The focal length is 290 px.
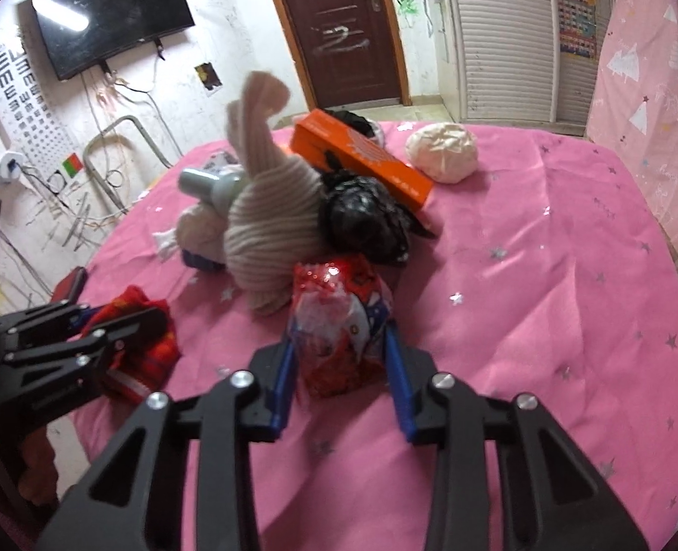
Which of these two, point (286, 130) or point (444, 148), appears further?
point (286, 130)

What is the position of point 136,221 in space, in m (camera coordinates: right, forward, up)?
(-0.255, 0.288, 0.064)

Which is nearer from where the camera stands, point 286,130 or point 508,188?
point 508,188

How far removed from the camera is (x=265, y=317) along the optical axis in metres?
0.16

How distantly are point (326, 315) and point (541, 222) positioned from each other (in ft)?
0.49

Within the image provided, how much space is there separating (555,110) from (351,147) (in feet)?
7.09

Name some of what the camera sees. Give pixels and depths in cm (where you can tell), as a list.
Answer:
- red snack bag (336, 333): 10.8 cm
- eye chart (16, 92)
- black bag (366, 220): 12.2 cm
- orange box (360, 157): 15.3 cm

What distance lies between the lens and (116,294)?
0.697 feet

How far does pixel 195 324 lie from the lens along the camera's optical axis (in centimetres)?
16.9

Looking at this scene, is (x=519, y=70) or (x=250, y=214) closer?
(x=250, y=214)

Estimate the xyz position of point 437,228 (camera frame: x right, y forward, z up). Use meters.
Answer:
(0.061, 0.167, 0.029)

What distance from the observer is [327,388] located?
118 millimetres

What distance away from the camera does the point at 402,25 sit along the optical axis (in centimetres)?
149.5

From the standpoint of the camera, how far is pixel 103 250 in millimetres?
273

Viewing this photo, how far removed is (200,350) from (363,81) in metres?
2.48

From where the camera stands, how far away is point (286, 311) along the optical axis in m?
0.16

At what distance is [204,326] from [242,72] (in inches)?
86.82

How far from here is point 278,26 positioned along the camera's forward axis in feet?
5.16
